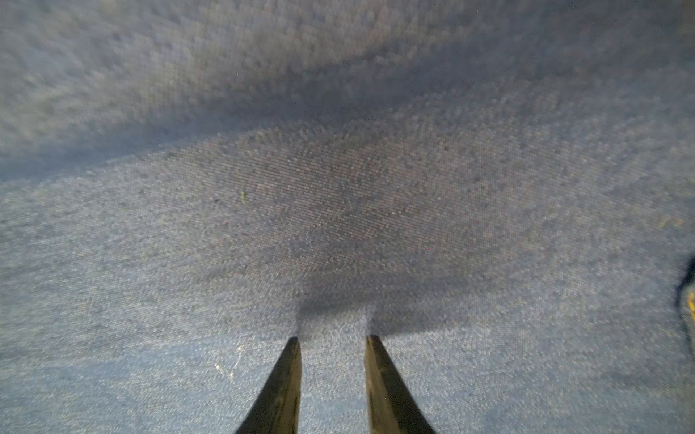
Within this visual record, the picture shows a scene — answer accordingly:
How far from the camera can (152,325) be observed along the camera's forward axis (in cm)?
9.7

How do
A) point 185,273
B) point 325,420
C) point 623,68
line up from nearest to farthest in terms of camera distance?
point 623,68 → point 185,273 → point 325,420

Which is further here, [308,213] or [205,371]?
[205,371]

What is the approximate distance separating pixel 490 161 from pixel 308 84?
57 mm

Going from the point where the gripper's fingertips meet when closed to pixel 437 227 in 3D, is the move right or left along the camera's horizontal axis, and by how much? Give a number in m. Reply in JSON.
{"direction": "right", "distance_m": 0.034}

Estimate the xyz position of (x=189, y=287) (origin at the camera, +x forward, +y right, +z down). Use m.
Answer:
(0.091, -0.055, 0.026)

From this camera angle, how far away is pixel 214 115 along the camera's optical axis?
0.069 m

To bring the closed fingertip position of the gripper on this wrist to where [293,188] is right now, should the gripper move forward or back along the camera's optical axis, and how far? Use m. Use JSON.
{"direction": "back", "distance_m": 0.018}

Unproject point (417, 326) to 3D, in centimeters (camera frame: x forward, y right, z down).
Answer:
(9.6, 3.2, 4.2)

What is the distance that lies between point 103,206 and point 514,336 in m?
0.156

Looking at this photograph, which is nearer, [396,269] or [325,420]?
[396,269]

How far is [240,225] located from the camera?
0.265 feet

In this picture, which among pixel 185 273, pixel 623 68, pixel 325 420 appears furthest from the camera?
pixel 325 420

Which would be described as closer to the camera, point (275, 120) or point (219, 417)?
point (275, 120)

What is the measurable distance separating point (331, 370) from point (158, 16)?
0.415 feet

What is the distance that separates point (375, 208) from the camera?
0.077 m

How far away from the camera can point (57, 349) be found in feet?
0.337

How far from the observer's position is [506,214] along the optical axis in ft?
0.259

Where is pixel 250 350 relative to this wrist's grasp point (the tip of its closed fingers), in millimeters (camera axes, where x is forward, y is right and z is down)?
(7, -35, 3)

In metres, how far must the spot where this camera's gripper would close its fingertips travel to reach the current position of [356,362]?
0.016

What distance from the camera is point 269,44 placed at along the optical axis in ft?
0.208

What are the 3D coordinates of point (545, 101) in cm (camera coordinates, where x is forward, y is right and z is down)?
(6.7, 5.8, -2.9)

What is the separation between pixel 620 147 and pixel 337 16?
0.291 feet

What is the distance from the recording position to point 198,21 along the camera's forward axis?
6.2 cm

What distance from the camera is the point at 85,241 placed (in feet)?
0.275

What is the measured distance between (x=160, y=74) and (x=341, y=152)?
0.174 feet

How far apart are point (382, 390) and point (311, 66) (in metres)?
0.086
